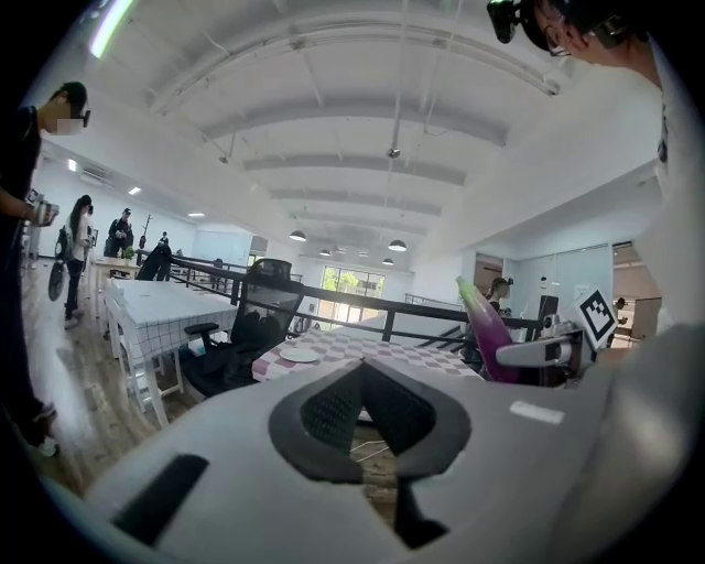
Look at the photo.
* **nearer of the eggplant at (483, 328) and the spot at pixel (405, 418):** The spot at pixel (405, 418).
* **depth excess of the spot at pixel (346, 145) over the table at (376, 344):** 1.9 m.
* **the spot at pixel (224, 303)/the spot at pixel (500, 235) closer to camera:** The spot at pixel (224, 303).
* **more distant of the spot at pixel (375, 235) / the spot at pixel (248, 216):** The spot at pixel (375, 235).
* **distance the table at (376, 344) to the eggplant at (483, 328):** 0.9 m.
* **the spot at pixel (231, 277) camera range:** 1.3 m.
